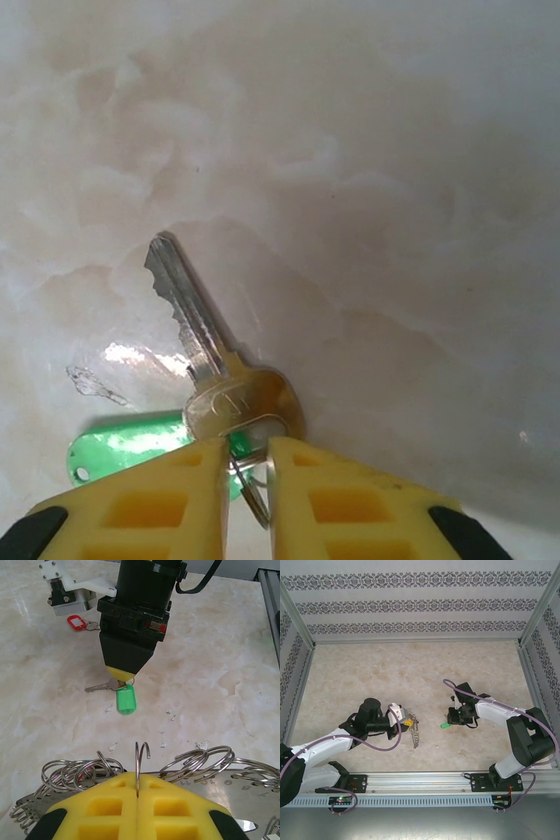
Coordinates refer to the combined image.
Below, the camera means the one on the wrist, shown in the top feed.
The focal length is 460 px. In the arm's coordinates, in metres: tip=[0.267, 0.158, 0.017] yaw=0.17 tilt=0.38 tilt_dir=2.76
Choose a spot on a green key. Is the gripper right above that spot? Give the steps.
Green key: at (201, 338)
Spot straight below the gripper: (257, 443)
Error right in the picture ≈ -0.014 m
Error up in the picture ≈ 0.022 m
Picture right, in the arm's axes = (cos(yaw), sin(yaw)) = (cos(0.17), sin(0.17)) = (0.986, 0.169)
Picture up, in the arm's axes = (-sin(yaw), cos(yaw)) = (-0.169, 0.986)
Move = error right × picture right + error up × picture up = -0.014 × (0.986, 0.169) + 0.022 × (-0.169, 0.986) = (-0.018, 0.019) m
New position = tip + move = (0.267, 0.158) + (-0.018, 0.019) = (0.249, 0.177) m
Distance to move = √((-0.018)² + 0.019²) = 0.026 m
Lined up (within 0.02 m)? 0.026 ≥ 0.02, so no
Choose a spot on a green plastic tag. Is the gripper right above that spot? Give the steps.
Green plastic tag: at (124, 453)
Spot straight below the gripper: (257, 443)
Error right in the picture ≈ -0.034 m
Error up in the picture ≈ -0.010 m
Picture right, in the arm's axes = (cos(yaw), sin(yaw)) = (cos(0.17), sin(0.17)) = (0.986, 0.169)
Picture up, in the arm's axes = (-sin(yaw), cos(yaw)) = (-0.169, 0.986)
Move = error right × picture right + error up × picture up = -0.034 × (0.986, 0.169) + (-0.010) × (-0.169, 0.986) = (-0.032, -0.016) m
New position = tip + move = (0.267, 0.158) + (-0.032, -0.016) = (0.235, 0.142) m
Distance to move = √((-0.032)² + (-0.016)²) = 0.036 m
Lined up (within 0.02 m)? 0.036 ≥ 0.02, so no
